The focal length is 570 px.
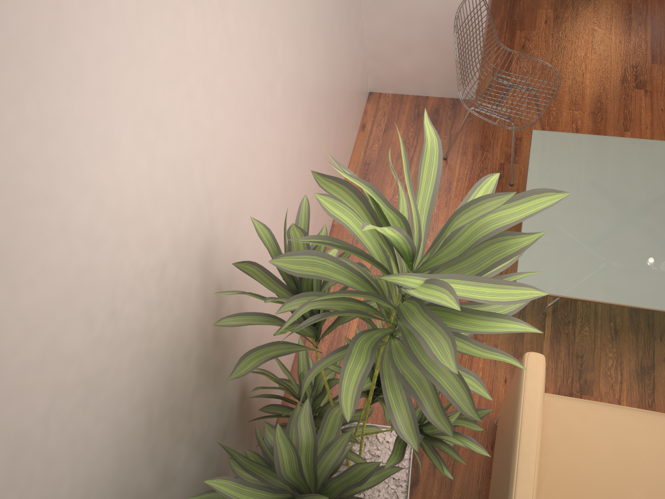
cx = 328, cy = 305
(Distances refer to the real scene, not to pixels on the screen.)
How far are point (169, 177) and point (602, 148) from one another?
2.19m

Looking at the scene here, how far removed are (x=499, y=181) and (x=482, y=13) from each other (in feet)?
3.09

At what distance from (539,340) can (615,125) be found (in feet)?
5.18

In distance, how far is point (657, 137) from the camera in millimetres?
3464

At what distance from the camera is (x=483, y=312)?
3.86ft

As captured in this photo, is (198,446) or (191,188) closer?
(191,188)

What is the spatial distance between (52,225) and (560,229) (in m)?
2.18

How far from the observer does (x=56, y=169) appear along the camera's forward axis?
1127 millimetres

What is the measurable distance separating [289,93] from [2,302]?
5.39 ft

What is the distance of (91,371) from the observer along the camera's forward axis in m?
1.34

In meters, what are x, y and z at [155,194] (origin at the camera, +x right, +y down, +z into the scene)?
(-0.45, -0.29, 1.49)

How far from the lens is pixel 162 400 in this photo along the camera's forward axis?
1.70m

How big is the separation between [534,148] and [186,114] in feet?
6.25

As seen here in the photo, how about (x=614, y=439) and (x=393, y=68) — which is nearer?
(x=614, y=439)

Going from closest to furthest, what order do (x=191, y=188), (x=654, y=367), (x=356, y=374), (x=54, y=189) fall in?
(x=54, y=189), (x=356, y=374), (x=191, y=188), (x=654, y=367)

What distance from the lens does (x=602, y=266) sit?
2493 millimetres

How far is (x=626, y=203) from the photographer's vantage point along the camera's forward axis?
262 centimetres

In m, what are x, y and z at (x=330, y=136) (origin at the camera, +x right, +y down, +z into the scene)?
(0.01, -0.91, 3.11)

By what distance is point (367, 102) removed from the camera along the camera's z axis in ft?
12.8

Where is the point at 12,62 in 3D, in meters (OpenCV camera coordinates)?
(-0.54, -0.42, 0.98)

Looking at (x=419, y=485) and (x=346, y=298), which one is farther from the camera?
(x=419, y=485)

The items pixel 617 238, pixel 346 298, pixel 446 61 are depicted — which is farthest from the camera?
pixel 446 61

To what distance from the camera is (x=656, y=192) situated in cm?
263
